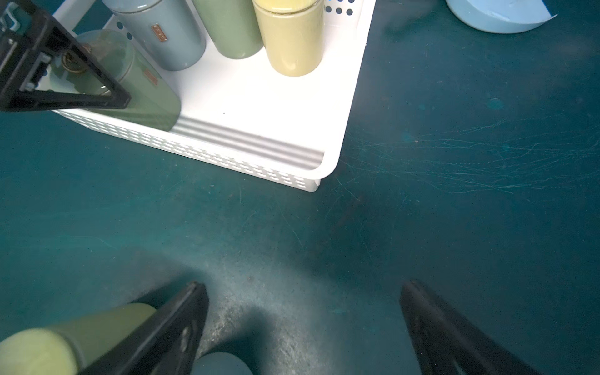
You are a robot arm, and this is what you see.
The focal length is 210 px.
Q1. From the camera's view, can you rule out the green canister at (x=152, y=110) being to the right of the yellow canister at (x=290, y=20)?
Options: yes | no
A1. yes

Q2. Camera's-eye view: which sideways move, right or left, would risk hitting the green canister at (x=152, y=110)?
Options: right | left
A2. left

